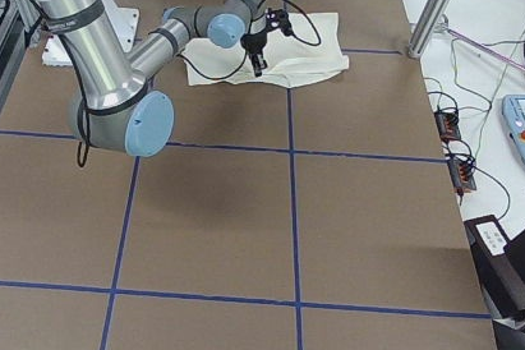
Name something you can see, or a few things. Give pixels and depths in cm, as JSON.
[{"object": "white hook reacher stick", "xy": [446, 24], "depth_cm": 167.0}]
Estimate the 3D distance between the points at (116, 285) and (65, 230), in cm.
18.5
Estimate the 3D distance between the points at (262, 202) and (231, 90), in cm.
37.5
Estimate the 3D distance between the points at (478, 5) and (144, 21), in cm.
123.8
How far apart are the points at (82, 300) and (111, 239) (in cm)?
15.1
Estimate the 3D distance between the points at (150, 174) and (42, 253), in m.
0.314
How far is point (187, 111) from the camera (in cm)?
130.6
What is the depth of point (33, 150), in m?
1.236
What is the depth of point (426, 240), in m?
1.090
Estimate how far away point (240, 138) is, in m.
1.261
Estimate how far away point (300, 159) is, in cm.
122.3
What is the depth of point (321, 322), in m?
0.984
